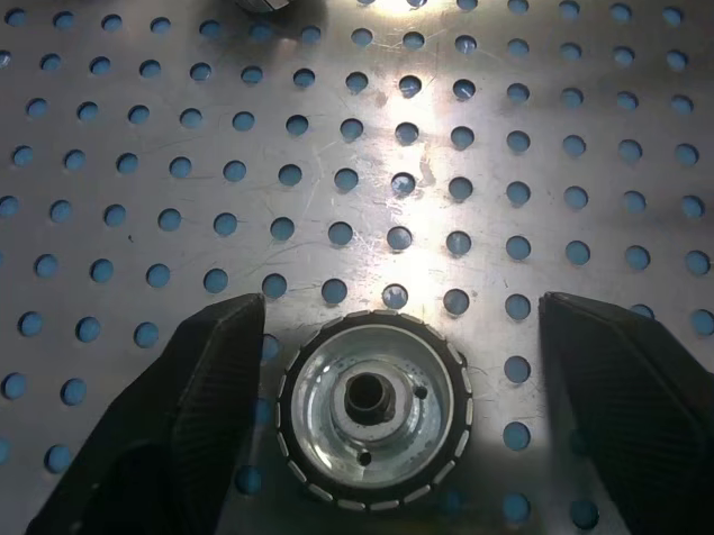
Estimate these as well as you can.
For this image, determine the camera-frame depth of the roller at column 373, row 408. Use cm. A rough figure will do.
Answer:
It's about 8 centimetres away.
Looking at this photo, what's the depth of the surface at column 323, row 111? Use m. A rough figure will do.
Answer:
0.12 metres from the camera.
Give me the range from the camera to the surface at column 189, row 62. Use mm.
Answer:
130 millimetres, roughly.
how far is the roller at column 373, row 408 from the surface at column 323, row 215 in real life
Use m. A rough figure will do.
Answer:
About 0.05 metres apart.
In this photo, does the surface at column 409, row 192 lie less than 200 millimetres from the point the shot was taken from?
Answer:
yes
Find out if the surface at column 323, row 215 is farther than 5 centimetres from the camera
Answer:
yes
